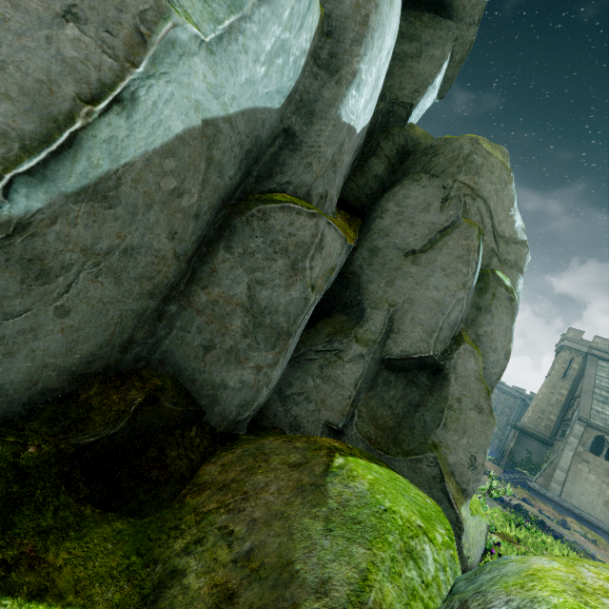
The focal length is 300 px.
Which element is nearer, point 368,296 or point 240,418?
point 240,418

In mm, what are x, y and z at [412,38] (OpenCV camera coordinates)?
(2774, -6831, 7820)

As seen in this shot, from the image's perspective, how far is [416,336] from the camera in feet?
18.6

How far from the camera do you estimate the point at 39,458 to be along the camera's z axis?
8.86 ft

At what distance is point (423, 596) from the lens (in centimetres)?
221

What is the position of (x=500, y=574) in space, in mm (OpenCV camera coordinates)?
(1345, 1855, 2094)

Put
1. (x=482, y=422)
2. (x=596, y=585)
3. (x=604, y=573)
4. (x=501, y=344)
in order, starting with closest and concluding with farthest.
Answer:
(x=596, y=585) → (x=604, y=573) → (x=482, y=422) → (x=501, y=344)

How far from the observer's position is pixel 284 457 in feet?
11.7

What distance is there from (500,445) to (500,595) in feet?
176

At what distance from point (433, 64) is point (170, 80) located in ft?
27.1

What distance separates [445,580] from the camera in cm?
239

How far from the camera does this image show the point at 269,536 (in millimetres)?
2660

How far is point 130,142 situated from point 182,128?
1.81 ft

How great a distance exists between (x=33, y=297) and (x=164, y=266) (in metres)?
1.19

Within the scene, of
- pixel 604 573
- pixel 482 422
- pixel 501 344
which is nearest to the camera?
pixel 604 573

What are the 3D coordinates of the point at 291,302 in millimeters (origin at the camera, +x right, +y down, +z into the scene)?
(-187, -35, 4438)

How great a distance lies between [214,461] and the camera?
3.69 m

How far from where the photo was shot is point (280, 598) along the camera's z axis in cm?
218

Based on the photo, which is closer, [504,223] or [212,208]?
[212,208]

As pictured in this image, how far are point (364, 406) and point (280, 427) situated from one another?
1601mm

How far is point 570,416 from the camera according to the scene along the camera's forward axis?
94.0ft

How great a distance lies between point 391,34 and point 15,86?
666 cm

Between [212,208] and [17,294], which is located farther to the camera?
[212,208]
